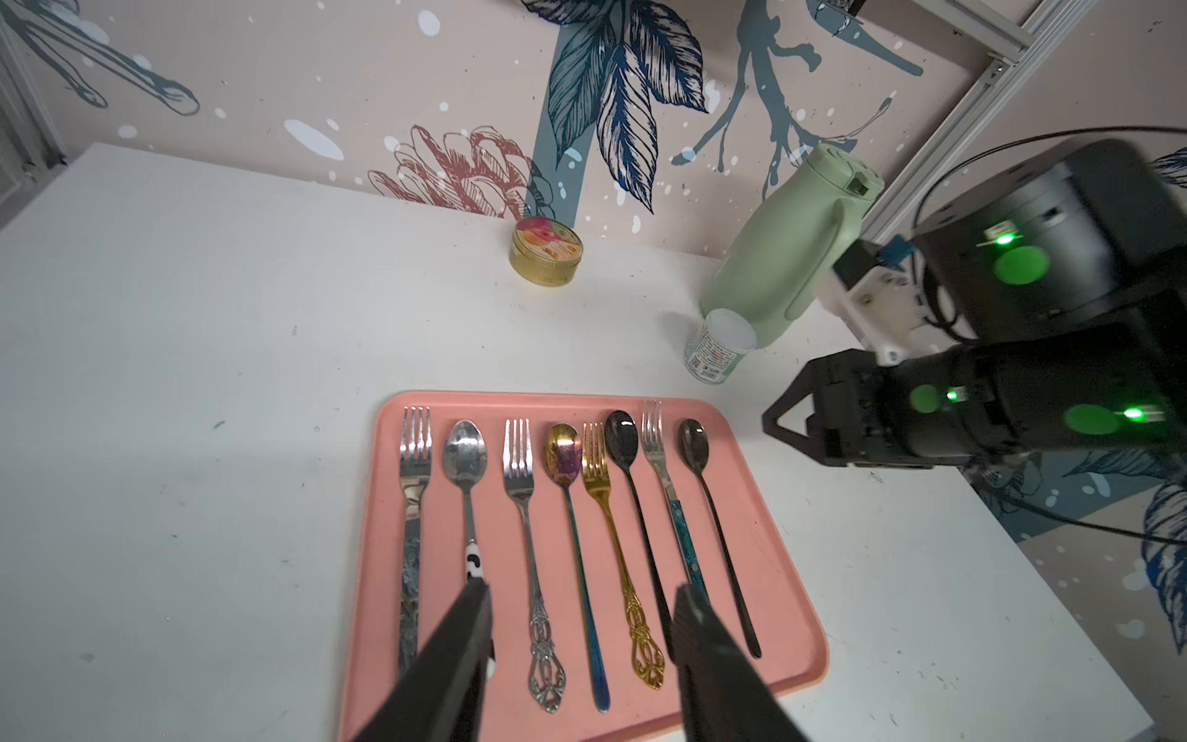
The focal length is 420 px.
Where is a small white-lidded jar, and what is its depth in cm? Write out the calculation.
Position in the image: (723, 341)
Edge pixels: (694, 375), (742, 317)
Size in pixels = √((742 - 694)² + (375 - 317)²) = 75 px
True size ≈ 9.3 cm
Distance = focal length · true size / size in pixels = 420 · 9.3 / 75 = 52.1 cm
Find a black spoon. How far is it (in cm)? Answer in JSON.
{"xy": [620, 426], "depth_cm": 42.7}
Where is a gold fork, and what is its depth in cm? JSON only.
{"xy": [645, 650], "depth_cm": 32.3}
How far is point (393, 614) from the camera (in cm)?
28.5
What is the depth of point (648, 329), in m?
0.586
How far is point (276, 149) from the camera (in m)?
0.526
